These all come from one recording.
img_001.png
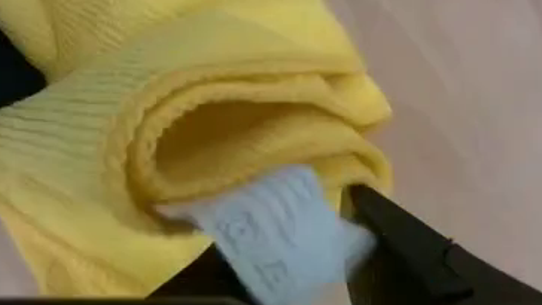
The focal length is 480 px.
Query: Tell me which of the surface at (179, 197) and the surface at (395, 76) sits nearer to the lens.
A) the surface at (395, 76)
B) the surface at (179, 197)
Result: B)
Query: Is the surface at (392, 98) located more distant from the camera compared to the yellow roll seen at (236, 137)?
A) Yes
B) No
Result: A)
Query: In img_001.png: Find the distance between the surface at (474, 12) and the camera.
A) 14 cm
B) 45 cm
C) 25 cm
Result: A)
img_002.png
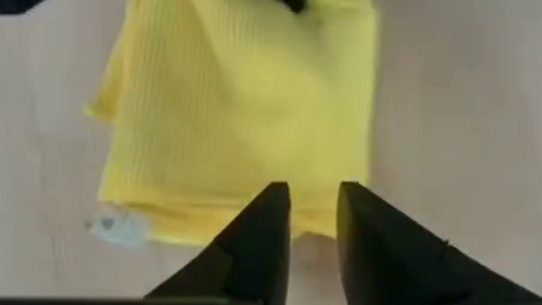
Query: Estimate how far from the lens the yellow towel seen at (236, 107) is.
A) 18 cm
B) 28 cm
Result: A)
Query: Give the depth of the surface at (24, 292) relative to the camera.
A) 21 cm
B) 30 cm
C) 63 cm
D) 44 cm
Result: A)
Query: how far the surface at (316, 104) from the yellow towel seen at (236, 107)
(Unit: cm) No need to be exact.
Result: 3 cm
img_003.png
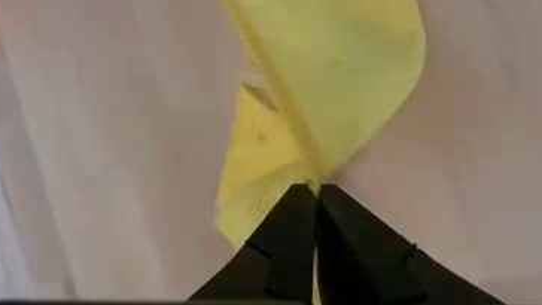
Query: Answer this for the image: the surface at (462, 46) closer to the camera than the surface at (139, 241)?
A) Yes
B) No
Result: A)
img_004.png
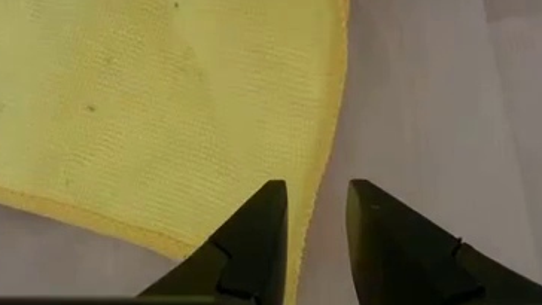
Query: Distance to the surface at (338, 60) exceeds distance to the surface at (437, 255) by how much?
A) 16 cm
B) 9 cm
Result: B)
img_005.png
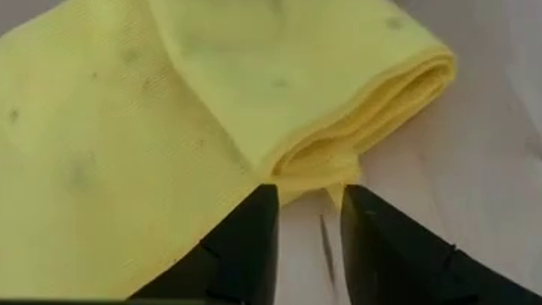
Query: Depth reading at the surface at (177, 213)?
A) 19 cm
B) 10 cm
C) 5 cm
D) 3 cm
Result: A)
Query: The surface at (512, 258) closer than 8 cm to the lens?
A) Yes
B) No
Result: B)
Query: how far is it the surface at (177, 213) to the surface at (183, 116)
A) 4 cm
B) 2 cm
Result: A)
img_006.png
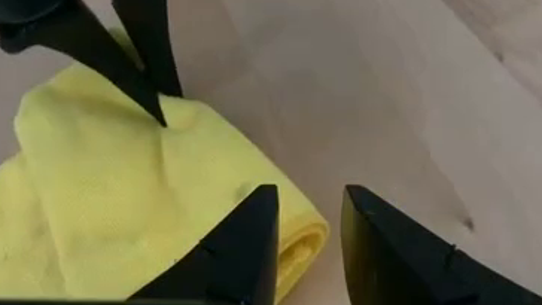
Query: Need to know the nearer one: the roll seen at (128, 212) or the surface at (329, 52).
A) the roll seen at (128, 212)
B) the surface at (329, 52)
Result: A)
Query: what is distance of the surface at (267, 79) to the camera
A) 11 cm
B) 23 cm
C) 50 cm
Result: B)
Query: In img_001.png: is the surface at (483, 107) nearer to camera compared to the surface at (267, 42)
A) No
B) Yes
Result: A)
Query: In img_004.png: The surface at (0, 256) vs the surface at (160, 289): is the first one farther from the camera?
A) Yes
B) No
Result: A)
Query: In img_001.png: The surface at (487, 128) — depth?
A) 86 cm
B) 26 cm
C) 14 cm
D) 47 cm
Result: C)
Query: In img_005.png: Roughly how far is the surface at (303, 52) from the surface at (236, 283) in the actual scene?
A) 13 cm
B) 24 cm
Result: A)
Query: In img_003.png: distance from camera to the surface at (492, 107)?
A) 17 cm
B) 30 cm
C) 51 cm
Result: B)
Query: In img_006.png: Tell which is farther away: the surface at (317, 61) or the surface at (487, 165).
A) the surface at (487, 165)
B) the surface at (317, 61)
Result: B)
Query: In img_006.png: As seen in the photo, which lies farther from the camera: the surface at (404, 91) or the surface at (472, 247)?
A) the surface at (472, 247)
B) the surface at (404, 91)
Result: B)
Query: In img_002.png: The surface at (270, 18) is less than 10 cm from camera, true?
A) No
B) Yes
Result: A)
